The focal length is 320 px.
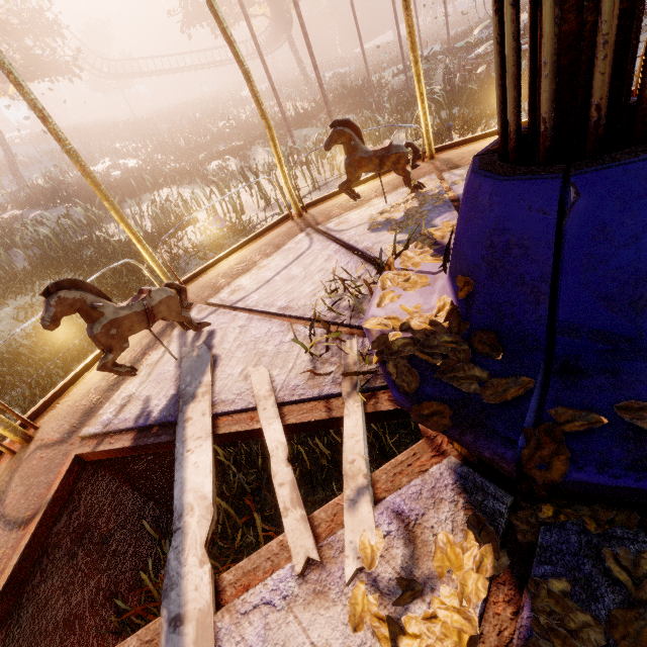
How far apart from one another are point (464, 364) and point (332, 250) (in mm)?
2574

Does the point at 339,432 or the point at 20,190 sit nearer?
the point at 339,432

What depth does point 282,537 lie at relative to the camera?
56.2 inches

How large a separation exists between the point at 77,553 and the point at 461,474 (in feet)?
8.78

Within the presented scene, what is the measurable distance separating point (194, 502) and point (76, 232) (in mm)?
16278

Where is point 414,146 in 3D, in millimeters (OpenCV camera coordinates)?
(996, -1931, 3521)

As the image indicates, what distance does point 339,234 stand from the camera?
12.3 feet

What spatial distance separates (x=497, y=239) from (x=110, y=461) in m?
3.30

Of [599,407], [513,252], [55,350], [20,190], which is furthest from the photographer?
[20,190]

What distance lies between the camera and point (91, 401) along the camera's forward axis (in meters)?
2.78

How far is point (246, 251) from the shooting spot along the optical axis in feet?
13.8

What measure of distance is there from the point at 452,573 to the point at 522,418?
647mm

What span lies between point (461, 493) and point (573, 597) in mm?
400

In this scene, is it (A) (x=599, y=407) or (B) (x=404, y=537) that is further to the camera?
(B) (x=404, y=537)

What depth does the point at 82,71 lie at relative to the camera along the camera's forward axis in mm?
21922

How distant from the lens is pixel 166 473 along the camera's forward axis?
10.6 feet

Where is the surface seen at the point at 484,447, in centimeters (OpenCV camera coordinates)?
(44, 34, 89)

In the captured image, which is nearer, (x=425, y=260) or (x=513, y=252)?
(x=513, y=252)

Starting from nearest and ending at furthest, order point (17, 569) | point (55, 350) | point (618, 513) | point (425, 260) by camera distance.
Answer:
point (618, 513) < point (425, 260) < point (17, 569) < point (55, 350)

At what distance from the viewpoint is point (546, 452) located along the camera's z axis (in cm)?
78

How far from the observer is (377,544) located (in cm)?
122

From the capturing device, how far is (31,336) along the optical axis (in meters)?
6.92

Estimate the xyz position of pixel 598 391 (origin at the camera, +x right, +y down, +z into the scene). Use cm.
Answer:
(74, 18, 87)
